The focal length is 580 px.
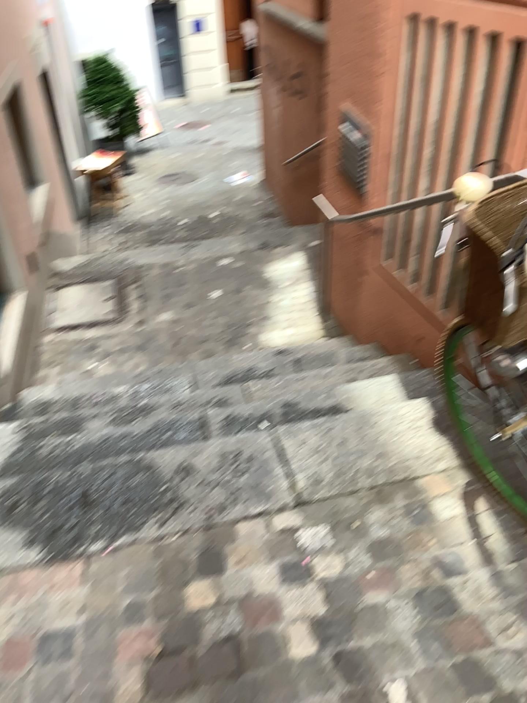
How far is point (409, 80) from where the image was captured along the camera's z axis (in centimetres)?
257

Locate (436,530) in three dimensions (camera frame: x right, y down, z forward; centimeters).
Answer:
(53, 57, 178)

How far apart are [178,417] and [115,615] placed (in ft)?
3.52

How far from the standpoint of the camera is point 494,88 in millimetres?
2068

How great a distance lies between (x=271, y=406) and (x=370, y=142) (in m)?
1.47

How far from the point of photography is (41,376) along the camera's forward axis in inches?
148

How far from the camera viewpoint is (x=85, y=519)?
1.90 m

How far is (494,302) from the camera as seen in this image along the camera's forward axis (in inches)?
50.8

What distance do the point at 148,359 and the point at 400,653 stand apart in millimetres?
2760

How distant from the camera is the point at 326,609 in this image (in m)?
1.57

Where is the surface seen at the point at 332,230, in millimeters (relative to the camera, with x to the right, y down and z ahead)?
(425, -688, 3553)

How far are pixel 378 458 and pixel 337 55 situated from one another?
2613 mm

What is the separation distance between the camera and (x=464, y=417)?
2.27m

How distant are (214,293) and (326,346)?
1.34 m

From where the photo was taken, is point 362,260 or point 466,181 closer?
point 466,181

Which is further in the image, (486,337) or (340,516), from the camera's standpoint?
(340,516)

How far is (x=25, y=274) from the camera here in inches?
157

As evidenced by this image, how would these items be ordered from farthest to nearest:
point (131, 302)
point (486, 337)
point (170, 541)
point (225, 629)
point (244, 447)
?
point (131, 302) > point (244, 447) > point (170, 541) > point (225, 629) > point (486, 337)

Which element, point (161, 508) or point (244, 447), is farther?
point (244, 447)

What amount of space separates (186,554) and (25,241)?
322 centimetres

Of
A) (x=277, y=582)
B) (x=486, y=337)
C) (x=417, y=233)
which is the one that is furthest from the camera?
(x=417, y=233)

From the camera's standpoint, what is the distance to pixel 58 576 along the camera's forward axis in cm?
172

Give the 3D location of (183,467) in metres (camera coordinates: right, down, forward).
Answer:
(-0.28, 0.44, 2.09)
